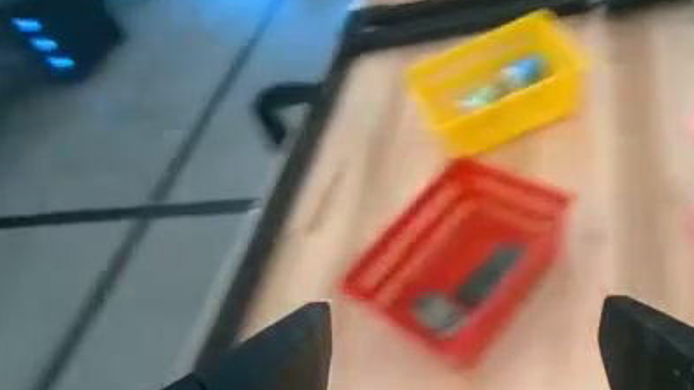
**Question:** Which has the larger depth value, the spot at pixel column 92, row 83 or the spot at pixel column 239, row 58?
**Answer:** the spot at pixel column 92, row 83

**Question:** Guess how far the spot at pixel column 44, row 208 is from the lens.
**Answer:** 265cm

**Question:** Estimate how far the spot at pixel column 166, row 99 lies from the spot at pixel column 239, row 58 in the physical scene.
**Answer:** 41cm

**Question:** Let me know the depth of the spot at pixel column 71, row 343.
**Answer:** 195cm

